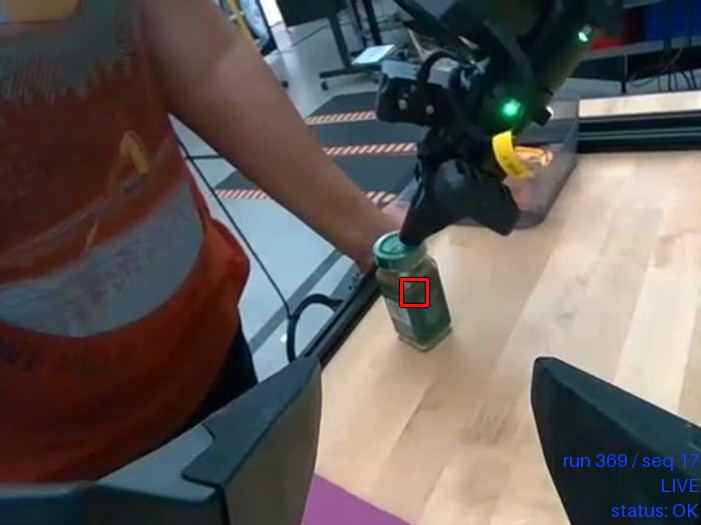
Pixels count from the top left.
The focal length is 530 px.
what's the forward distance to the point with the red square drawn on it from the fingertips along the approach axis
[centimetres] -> 34.9cm
